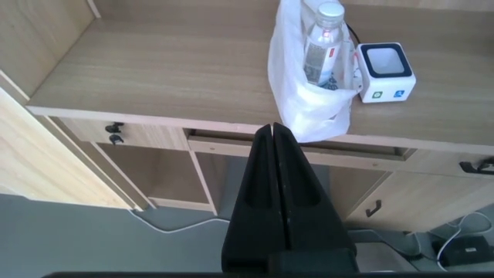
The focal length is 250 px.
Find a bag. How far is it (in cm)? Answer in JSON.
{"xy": [312, 106], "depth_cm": 40.9}
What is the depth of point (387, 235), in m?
1.11
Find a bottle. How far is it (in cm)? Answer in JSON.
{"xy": [325, 37], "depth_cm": 40.5}
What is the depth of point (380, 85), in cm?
50.1
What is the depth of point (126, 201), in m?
1.03
